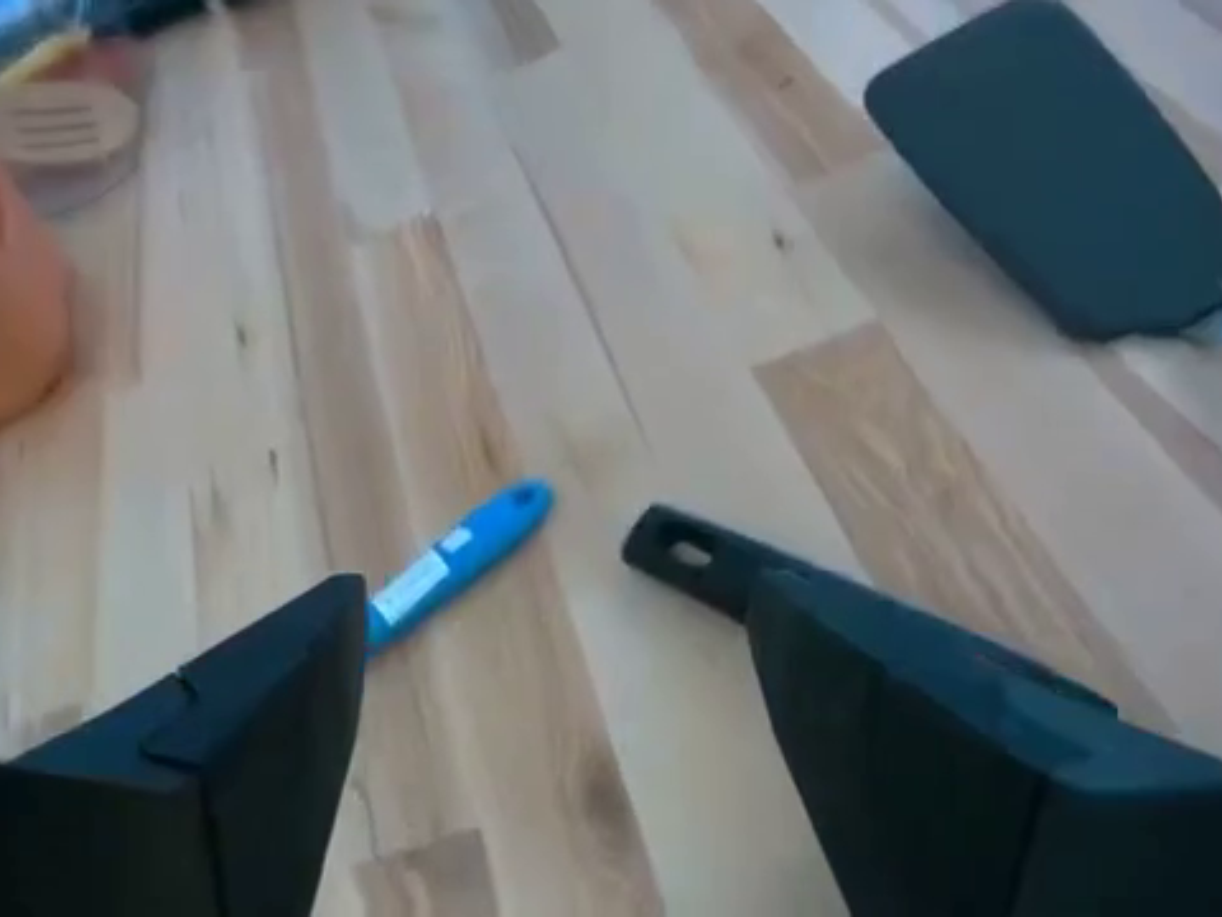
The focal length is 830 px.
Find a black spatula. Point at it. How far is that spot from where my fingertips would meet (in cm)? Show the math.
Where the fingertips would meet: pixel (568, 610), depth ≈ 11.0 cm
Black spatula: pixel (1032, 136), depth ≈ 26.8 cm
Ahead = object depth - fingertip depth = 26.8 - 11.0 = 15.8 cm
Right of the fingertips ≈ 16.7 cm
Down from the fingertips ≈ -12.7 cm
Straight-line distance = √(ahead² + right² + down²) = √(15.8² + 16.7² + (-12.7)²) = 26.3 cm
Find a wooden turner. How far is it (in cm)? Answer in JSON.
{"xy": [59, 123], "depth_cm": 48.4}
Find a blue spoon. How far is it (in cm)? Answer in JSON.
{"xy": [482, 538], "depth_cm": 27.1}
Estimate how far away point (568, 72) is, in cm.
40.1
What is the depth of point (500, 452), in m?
0.300
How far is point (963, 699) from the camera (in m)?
0.069
